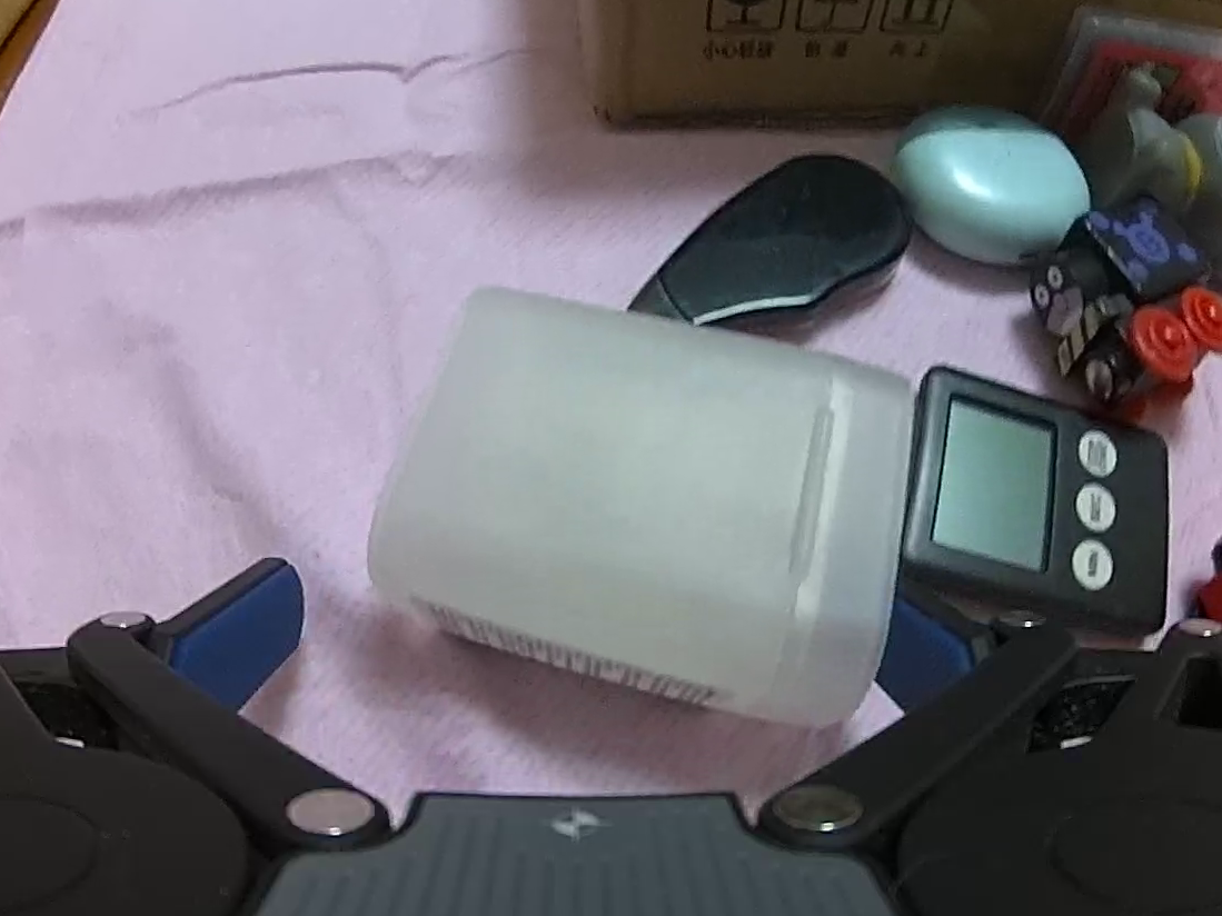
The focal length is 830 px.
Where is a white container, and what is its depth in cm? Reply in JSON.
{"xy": [673, 509], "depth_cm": 12.3}
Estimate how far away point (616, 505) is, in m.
0.124
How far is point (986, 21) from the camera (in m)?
0.192
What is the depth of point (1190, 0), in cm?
17.8
